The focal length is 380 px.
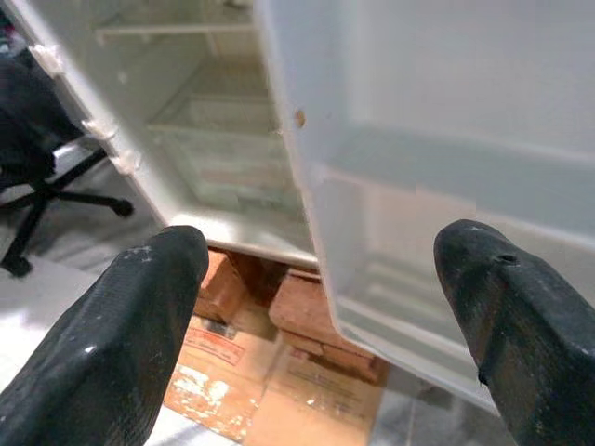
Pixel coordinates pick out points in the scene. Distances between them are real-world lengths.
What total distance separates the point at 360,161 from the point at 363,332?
293 millimetres

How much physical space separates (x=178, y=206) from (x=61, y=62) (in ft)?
1.154

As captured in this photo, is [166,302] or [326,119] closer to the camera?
[166,302]

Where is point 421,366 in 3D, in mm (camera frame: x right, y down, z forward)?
(162, 190, 497)

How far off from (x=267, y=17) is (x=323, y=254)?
0.847ft

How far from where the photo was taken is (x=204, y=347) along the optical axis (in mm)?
895

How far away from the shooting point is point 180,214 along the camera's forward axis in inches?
32.73

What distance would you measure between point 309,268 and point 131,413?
0.684 meters

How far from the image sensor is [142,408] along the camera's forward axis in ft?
0.219

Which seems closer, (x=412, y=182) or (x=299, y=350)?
(x=412, y=182)

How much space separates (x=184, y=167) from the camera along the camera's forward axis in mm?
778

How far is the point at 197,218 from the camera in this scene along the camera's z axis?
828mm

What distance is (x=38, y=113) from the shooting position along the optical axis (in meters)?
0.924

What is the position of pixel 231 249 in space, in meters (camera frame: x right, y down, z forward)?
(-0.140, 0.055, 0.787)

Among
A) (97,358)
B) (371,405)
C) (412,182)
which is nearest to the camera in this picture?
(97,358)

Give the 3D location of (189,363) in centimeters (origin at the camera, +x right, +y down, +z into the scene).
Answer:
(-25.5, 32.8, 87.6)

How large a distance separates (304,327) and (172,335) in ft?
2.161

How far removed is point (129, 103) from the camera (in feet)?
2.121

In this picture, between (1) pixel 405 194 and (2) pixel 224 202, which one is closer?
(1) pixel 405 194

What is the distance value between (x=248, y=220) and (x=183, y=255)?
72.1cm

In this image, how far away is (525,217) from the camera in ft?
0.870

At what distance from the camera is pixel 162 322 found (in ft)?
0.234

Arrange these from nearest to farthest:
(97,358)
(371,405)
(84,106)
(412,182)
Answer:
1. (97,358)
2. (412,182)
3. (84,106)
4. (371,405)
